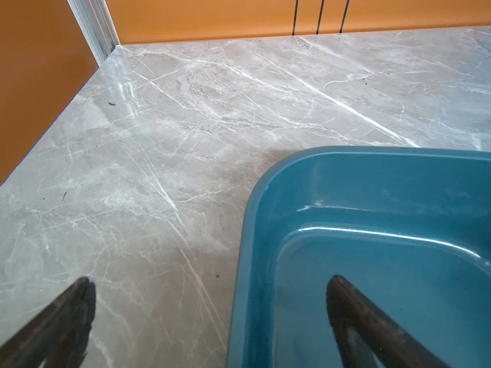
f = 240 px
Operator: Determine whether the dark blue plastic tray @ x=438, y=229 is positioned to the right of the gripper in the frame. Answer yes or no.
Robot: yes
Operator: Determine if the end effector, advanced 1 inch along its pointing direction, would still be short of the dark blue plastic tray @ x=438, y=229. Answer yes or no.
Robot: yes
